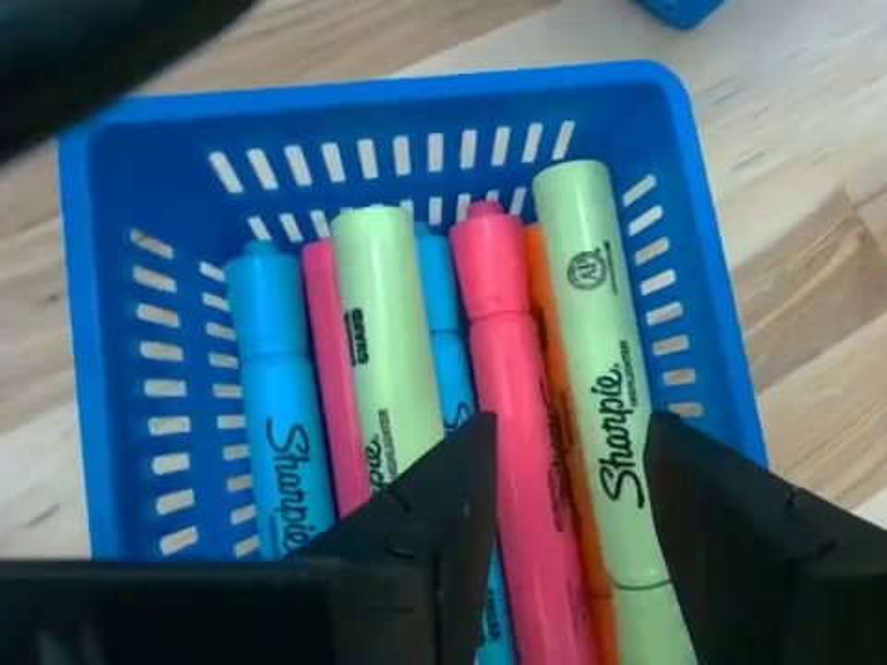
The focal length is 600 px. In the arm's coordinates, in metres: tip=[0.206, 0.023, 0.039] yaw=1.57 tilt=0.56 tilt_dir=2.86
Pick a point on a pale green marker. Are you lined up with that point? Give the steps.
Pale green marker: at (573, 185)
Going straight down, the gripper lands at: (553, 444)
Offset right in the picture ≈ 0.002 m
Offset up in the picture ≈ 0.053 m
Picture right, in the arm's axes = (cos(yaw), sin(yaw)) = (cos(1.57), sin(1.57)) = (0.001, 1.000)
Picture up, in the arm's axes = (-sin(yaw), cos(yaw)) = (-1.000, 0.001)
Move = offset right · picture right + offset up · picture up = 0.002 · (0.001, 1.000) + 0.053 · (-1.000, 0.001) = (-0.053, 0.002) m
New position = tip + move = (0.206, 0.023) + (-0.053, 0.002) = (0.153, 0.025) m
Distance to move = √((-0.053)² + 0.002²) = 0.053 m
Lined up (within 0.02 m)? 0.053 ≥ 0.02, so no
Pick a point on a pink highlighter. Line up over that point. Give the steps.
Pink highlighter: at (540, 551)
Going straight down, the gripper lands at: (553, 444)
Offset right in the picture ≈ -0.003 m
Offset up in the picture ≈ -0.022 m
Picture right, in the arm's axes = (cos(yaw), sin(yaw)) = (cos(1.57), sin(1.57)) = (0.001, 1.000)
Picture up, in the arm's axes = (-sin(yaw), cos(yaw)) = (-1.000, 0.001)
Move = offset right · picture right + offset up · picture up = -0.003 · (0.001, 1.000) + (-0.022) · (-1.000, 0.001) = (0.022, -0.003) m
New position = tip + move = (0.206, 0.023) + (0.022, -0.003) = (0.228, 0.020) m
Distance to move = √(0.022² + (-0.003)²) = 0.022 m
Lined up before the move (within 0.02 m)? 0.022 ≥ 0.02, so no
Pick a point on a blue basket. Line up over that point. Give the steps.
Blue basket: at (198, 172)
Going straight down, the gripper lands at: (553, 444)
Offset right in the picture ≈ -0.072 m
Offset up in the picture ≈ 0.053 m
Picture right, in the arm's axes = (cos(yaw), sin(yaw)) = (cos(1.57), sin(1.57)) = (0.001, 1.000)
Picture up, in the arm's axes = (-sin(yaw), cos(yaw)) = (-1.000, 0.001)
Move = offset right · picture right + offset up · picture up = -0.072 · (0.001, 1.000) + 0.053 · (-1.000, 0.001) = (-0.053, -0.072) m
New position = tip + move = (0.206, 0.023) + (-0.053, -0.072) = (0.153, -0.049) m
Distance to move = √((-0.053)² + (-0.072)²) = 0.089 m
Lined up before the move (within 0.02 m)? 0.089 ≥ 0.02, so no
